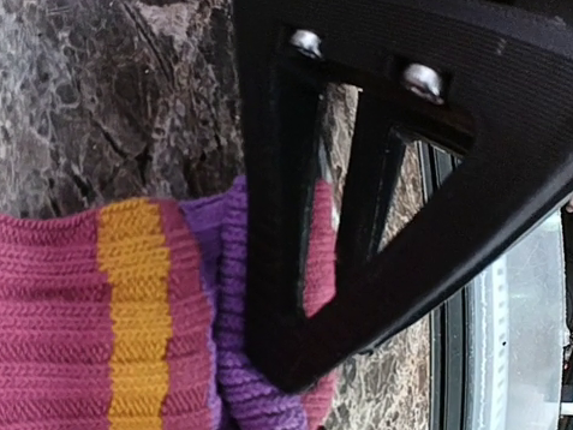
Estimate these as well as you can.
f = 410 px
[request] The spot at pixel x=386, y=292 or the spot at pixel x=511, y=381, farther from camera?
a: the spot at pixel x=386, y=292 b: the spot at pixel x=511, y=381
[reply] b
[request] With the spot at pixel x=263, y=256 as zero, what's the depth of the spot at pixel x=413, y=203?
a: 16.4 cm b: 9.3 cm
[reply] b
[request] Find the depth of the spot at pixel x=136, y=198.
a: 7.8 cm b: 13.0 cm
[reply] a
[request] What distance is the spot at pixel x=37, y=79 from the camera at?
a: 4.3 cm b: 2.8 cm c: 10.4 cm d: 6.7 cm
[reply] d
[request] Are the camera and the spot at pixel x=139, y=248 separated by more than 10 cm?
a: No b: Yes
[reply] a
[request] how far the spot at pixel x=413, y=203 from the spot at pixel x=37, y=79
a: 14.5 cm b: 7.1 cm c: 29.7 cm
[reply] a
